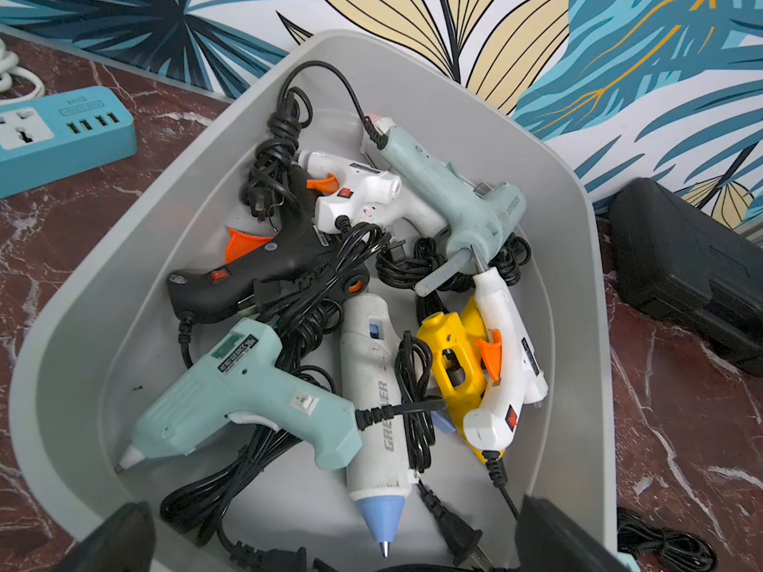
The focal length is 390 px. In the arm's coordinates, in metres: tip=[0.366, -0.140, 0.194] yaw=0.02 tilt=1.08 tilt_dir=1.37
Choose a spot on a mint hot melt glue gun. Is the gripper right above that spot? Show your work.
Mint hot melt glue gun: pixel (234, 387)
Going straight down, the gripper lands at: (231, 543)
Error right in the image ≈ -0.015 m
Error up in the image ≈ 0.072 m
Image right, in the arm's axes = (cos(yaw), sin(yaw)) = (cos(0.02), sin(0.02)) = (1.000, 0.020)
Image up, in the arm's axes = (-sin(yaw), cos(yaw)) = (-0.020, 1.000)
Move = error right · image right + error up · image up = -0.015 · (1.000, 0.020) + 0.072 · (-0.020, 1.000) = (-0.016, 0.072) m
Goal = tip + move = (0.366, -0.140) + (-0.016, 0.072) = (0.350, -0.068) m
Distance to move = √((-0.016)² + 0.072²) = 0.074 m
Lined up (within 0.02 m)? 0.074 ≥ 0.02, so no
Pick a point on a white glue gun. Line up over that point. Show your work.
White glue gun: pixel (364, 193)
Going straight down, the gripper lands at: (231, 543)
Error right in the image ≈ 0.069 m
Error up in the image ≈ 0.235 m
Image right, in the arm's axes = (cos(yaw), sin(yaw)) = (cos(0.02), sin(0.02)) = (1.000, 0.020)
Image up, in the arm's axes = (-sin(yaw), cos(yaw)) = (-0.020, 1.000)
Move = error right · image right + error up · image up = 0.069 · (1.000, 0.020) + 0.235 · (-0.020, 1.000) = (0.064, 0.236) m
Goal = tip + move = (0.366, -0.140) + (0.064, 0.236) = (0.430, 0.096) m
Distance to move = √(0.064² + 0.236²) = 0.245 m
Already lined up (within 0.02 m)? 0.245 ≥ 0.02, so no
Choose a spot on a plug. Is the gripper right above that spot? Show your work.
Plug: pixel (459, 535)
Going straight down, the gripper lands at: (231, 543)
Error right in the image ≈ 0.155 m
Error up in the image ≈ 0.006 m
Image right, in the arm's axes = (cos(yaw), sin(yaw)) = (cos(0.02), sin(0.02)) = (1.000, 0.020)
Image up, in the arm's axes = (-sin(yaw), cos(yaw)) = (-0.020, 1.000)
Move = error right · image right + error up · image up = 0.155 · (1.000, 0.020) + 0.006 · (-0.020, 1.000) = (0.155, 0.009) m
Goal = tip + move = (0.366, -0.140) + (0.155, 0.009) = (0.521, -0.131) m
Distance to move = √(0.155² + 0.009²) = 0.155 m
Lined up (within 0.02 m)? 0.155 ≥ 0.02, so no
